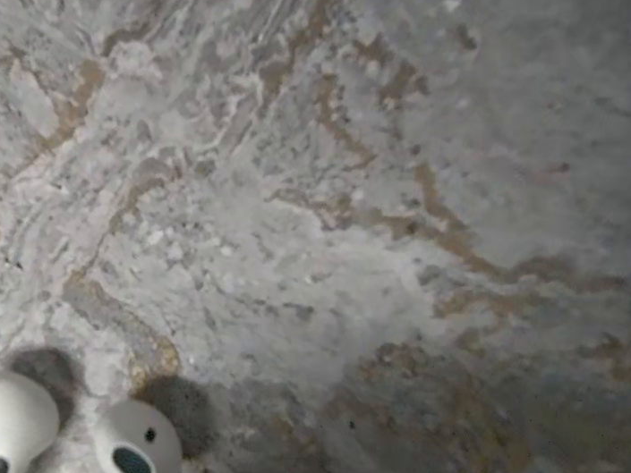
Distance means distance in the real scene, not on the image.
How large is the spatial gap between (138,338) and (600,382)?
0.241ft

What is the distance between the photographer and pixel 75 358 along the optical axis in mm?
101

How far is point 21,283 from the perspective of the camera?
10.2 centimetres

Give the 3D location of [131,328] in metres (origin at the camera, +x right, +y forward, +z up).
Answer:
(-0.033, 0.102, -0.015)

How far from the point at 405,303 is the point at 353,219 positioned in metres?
0.015

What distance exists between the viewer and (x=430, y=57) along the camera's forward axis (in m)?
0.106

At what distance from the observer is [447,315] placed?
0.103 metres

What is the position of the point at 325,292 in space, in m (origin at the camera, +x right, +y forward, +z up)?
(0.001, 0.103, -0.009)

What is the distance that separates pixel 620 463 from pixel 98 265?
88mm

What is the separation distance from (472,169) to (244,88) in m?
0.039

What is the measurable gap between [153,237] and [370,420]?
4.7 centimetres

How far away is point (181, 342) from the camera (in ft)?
0.334

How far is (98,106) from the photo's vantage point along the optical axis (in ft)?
0.342

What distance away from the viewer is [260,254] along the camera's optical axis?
103mm

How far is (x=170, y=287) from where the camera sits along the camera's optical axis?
103 mm

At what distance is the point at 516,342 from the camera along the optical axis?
10.3 centimetres

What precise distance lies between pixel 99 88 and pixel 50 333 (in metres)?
0.043

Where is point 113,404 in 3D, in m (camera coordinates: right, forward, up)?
(-0.037, 0.101, -0.028)
